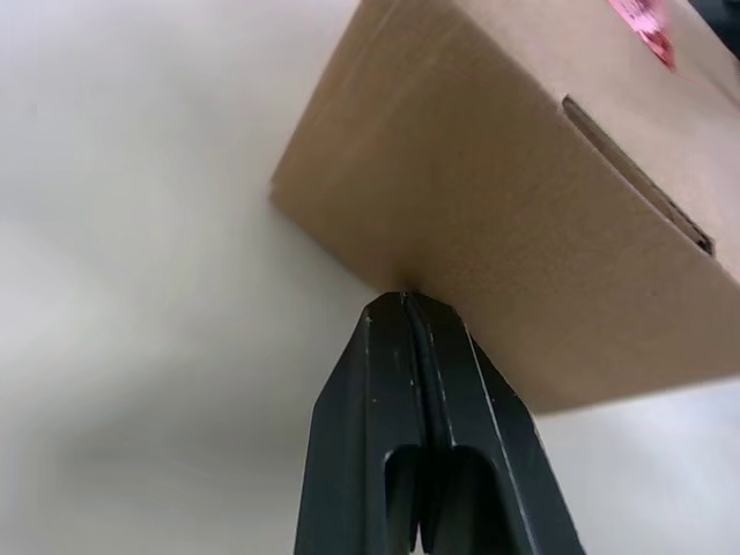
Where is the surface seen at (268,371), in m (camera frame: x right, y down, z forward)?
(-0.019, 0.018, 0.088)

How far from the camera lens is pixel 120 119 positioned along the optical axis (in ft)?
0.307

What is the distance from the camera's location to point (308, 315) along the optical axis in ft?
0.311

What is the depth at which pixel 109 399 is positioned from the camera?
7.5cm

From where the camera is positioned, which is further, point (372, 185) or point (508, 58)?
point (372, 185)

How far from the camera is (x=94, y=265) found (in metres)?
0.081

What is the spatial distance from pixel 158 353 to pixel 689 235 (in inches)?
3.41

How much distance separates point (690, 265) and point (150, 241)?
91 millimetres

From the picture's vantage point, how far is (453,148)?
6.5cm

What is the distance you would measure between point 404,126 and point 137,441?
6.6 cm

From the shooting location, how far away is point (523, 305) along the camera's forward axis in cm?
8.2

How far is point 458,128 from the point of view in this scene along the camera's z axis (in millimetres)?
63

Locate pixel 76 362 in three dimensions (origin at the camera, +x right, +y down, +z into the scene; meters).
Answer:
(-0.048, 0.014, 0.075)

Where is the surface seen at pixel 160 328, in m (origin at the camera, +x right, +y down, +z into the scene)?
(-0.038, 0.009, 0.083)

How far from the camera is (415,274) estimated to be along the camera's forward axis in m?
0.091

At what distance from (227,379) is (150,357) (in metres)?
0.014

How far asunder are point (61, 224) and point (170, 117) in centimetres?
3.3

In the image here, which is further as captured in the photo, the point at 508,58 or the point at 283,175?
the point at 283,175

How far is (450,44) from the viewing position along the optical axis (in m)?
0.055

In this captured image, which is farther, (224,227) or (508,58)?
(224,227)

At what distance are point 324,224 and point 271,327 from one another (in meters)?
0.024
